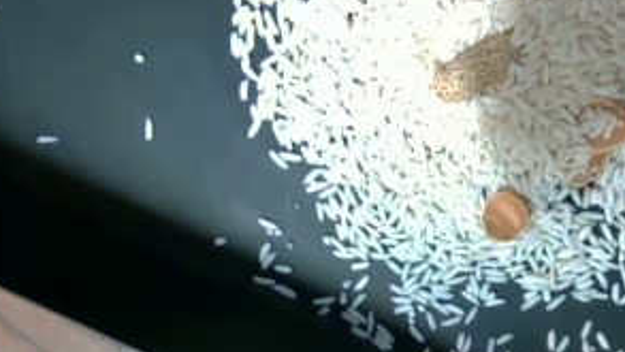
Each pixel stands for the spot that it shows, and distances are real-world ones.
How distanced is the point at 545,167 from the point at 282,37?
0.258 feet

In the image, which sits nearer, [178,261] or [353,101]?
[353,101]

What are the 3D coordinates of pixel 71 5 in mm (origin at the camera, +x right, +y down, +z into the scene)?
(-64, -46, 212)

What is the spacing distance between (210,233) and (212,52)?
5.2cm

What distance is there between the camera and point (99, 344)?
0.237 meters

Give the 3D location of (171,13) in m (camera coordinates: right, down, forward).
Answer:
(-0.036, -0.043, 0.204)

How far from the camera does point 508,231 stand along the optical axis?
0.187 metres

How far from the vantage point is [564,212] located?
182 mm

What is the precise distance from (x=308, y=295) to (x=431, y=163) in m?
0.055

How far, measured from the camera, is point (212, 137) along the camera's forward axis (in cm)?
20.8

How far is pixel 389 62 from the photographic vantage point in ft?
0.614

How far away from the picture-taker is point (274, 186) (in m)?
0.205

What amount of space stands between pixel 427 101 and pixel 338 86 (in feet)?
0.081

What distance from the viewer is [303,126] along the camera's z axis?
0.199 m

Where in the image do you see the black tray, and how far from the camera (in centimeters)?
(84, 122), 21.8 centimeters

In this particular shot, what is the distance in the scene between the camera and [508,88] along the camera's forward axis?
17.8cm

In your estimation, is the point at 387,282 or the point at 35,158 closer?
the point at 387,282

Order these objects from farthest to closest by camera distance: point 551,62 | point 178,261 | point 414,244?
1. point 178,261
2. point 414,244
3. point 551,62
